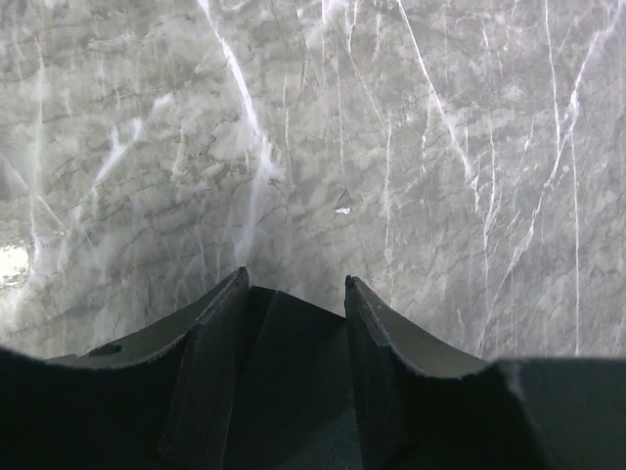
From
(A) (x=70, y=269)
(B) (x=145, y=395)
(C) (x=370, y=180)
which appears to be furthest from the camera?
(C) (x=370, y=180)

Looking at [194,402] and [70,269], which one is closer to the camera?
[194,402]

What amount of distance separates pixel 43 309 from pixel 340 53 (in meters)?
0.16

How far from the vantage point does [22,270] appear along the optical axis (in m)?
0.12

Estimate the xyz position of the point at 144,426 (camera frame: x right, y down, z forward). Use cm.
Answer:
(-2.7, 3.1, 6.1)

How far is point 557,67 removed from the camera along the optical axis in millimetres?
280

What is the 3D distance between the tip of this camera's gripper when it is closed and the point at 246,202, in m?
0.04

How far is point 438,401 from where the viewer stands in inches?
1.85

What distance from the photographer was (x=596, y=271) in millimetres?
296

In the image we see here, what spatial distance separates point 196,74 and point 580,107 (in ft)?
0.97

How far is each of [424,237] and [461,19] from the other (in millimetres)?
137

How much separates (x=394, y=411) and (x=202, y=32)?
15.2 centimetres

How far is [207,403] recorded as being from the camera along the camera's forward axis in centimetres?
9.4

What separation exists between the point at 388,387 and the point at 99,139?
12.4cm

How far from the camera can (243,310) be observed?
136 mm

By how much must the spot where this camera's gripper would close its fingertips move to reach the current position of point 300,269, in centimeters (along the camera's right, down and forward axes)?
(0.1, -0.4, 1.9)

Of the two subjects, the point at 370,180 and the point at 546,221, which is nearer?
the point at 370,180

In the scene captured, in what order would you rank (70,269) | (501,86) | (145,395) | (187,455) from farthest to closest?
(501,86) > (70,269) > (187,455) > (145,395)

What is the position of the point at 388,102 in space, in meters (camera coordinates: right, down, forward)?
(0.040, -0.070, 0.197)

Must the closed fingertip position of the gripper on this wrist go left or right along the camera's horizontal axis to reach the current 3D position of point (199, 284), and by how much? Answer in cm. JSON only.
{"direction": "left", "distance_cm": 3.7}

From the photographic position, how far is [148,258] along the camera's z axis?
13.7 centimetres

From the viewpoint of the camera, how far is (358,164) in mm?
186

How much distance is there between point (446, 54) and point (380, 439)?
21.6cm

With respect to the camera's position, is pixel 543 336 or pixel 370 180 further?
pixel 543 336

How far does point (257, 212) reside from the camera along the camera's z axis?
0.16m

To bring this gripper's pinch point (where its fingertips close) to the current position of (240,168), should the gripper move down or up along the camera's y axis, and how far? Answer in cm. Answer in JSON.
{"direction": "up", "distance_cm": 4.6}

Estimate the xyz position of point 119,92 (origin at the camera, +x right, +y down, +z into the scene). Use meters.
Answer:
(-0.068, -0.052, 0.135)
